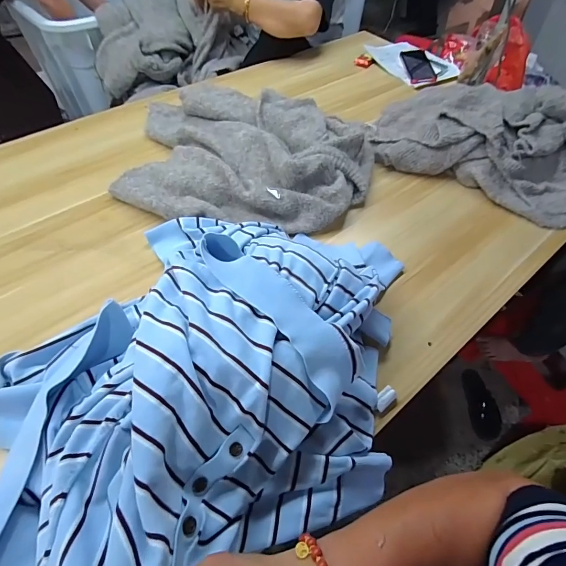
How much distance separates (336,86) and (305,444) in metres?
1.055

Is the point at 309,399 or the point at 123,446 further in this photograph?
the point at 309,399

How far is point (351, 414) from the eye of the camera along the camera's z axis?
46.2 centimetres

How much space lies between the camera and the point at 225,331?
0.389 m

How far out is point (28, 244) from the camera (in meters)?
0.670

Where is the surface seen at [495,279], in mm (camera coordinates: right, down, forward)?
(382, -5, 636)

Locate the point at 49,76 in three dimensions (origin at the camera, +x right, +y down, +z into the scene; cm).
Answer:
(-101.1, -89.1, 161.4)

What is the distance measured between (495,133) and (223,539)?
2.763ft

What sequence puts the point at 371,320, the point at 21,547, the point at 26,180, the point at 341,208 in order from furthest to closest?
the point at 26,180 → the point at 341,208 → the point at 371,320 → the point at 21,547

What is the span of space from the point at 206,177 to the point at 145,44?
2.461ft

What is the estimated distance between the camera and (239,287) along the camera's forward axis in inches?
16.92

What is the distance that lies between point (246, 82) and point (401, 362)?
3.207ft

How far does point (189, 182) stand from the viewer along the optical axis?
707mm

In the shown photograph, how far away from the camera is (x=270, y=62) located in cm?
119.3

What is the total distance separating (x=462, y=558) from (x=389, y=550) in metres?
0.056

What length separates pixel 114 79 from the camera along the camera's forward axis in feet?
3.955

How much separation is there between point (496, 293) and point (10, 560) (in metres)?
0.750

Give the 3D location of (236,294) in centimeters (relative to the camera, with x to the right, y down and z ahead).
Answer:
(-5.5, 1.4, 42.5)

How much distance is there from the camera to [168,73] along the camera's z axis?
1228 mm

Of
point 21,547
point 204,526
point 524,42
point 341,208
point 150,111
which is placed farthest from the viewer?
point 524,42

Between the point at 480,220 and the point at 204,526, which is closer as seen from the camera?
the point at 204,526

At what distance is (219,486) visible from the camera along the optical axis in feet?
1.195
